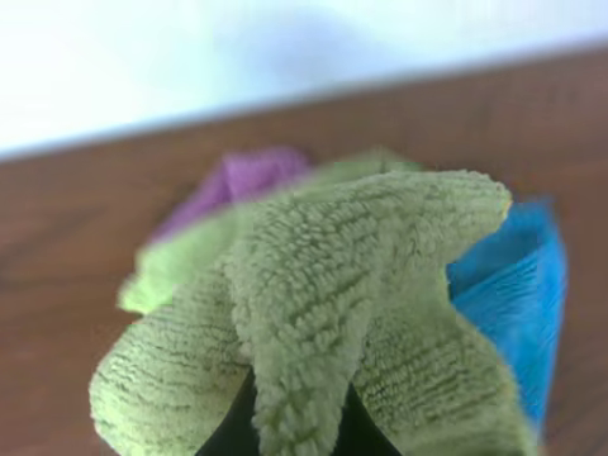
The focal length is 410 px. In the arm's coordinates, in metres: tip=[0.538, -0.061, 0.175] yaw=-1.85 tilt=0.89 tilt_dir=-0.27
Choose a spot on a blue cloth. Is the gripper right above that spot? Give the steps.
Blue cloth: pixel (509, 272)
Where the gripper would land: (294, 409)
Gap right in the image ~ 0.136 m
Gap up in the image ~ 0.078 m
Image right, in the arm's axes = (cos(yaw), sin(yaw)) = (cos(-1.85), sin(-1.85)) = (-0.276, -0.961)
Image up, in the arm's axes = (-sin(yaw), cos(yaw)) = (0.961, -0.276)
Move = gap right * image right + gap up * image up = 0.136 * (-0.276, -0.961) + 0.078 * (0.961, -0.276) = (0.037, -0.152) m
Target = tip + move = (0.538, -0.061) + (0.037, -0.152) = (0.575, -0.213) m
Length of the move = sqrt(0.037**2 + (-0.152)**2) = 0.156 m
Lined up (within 0.02 m)? 0.156 >= 0.02, so no
